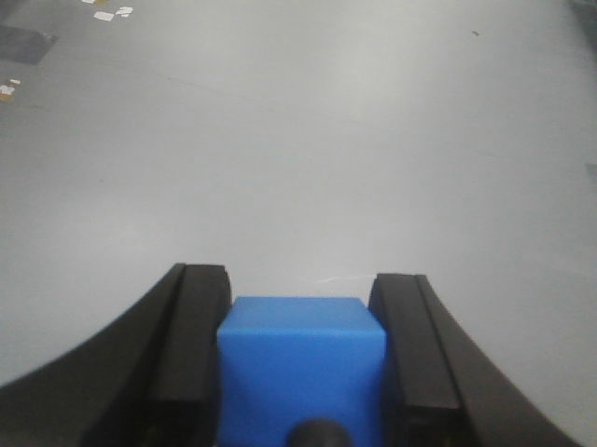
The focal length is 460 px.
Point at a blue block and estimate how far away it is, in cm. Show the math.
Pixel: (300, 373)
Endpoints: (220, 372), (382, 372)
Span in pixels = 382 - 220 = 162 px
Physical span ~ 3.3 cm
Distance = focal length * physical span / span in pixels = 460 * 3.3 / 162 = 9.4 cm
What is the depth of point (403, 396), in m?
0.078
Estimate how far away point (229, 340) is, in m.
0.094
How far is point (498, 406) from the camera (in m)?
0.073
